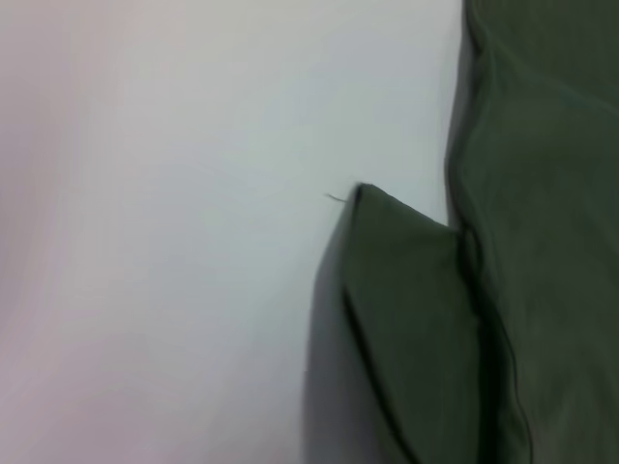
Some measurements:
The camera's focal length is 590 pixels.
<question>Which is closer to the camera if you compare the point at x=209, y=102 and the point at x=118, y=228?</question>
<answer>the point at x=118, y=228</answer>
<question>What's the straight distance from the point at x=120, y=355 over to the point at x=484, y=109? No need to be exact. Say it as you would aloud.</question>
<answer>twenty-two centimetres</answer>
<question>The point at x=468, y=347 and the point at x=518, y=168: distance? No need to be exact. Say it as you would aloud.</question>
<answer>eleven centimetres</answer>
